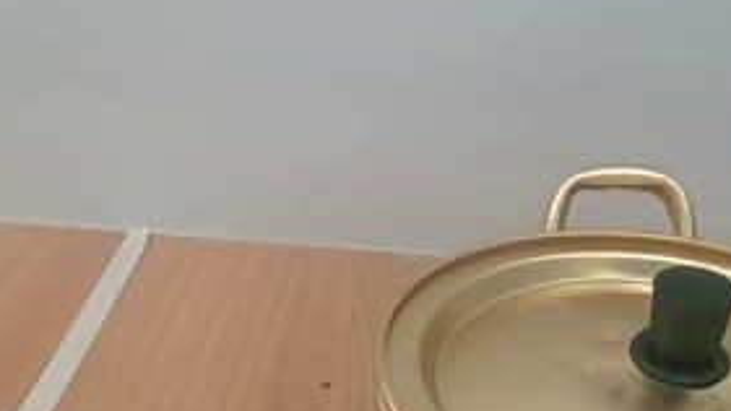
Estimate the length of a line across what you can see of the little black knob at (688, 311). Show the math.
True size ≈ 3.3 cm
Edges: (673, 386), (697, 269)
Size in pixels = √((697 - 673)² + (386 - 269)²) = 119 px
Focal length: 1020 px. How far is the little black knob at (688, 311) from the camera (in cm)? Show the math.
Distance from the camera = focal length · true size / size in pixels = 1020 · 3.3 / 119 = 28.3 cm
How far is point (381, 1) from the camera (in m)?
0.439
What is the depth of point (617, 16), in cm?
43.8
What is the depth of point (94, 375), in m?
0.401
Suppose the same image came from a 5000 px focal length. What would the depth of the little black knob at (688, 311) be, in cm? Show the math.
Distance from the camera = focal length · true size / size in pixels = 5000 · 3.3 / 119 = 138.7 cm
